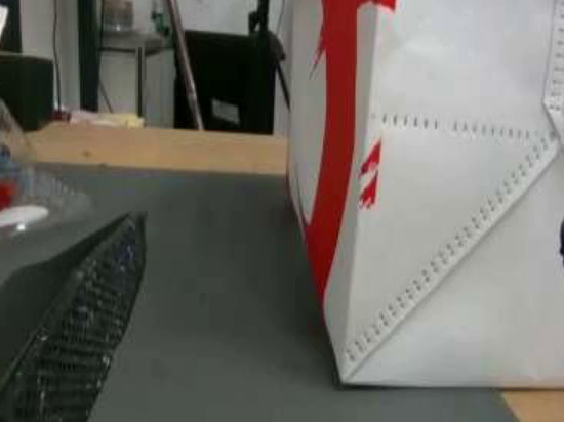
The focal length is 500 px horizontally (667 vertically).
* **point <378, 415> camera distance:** 21.2 cm
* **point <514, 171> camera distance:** 21.3 cm
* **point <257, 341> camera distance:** 26.1 cm
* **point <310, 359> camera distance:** 24.8 cm
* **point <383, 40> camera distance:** 20.1 cm
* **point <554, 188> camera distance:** 21.6 cm
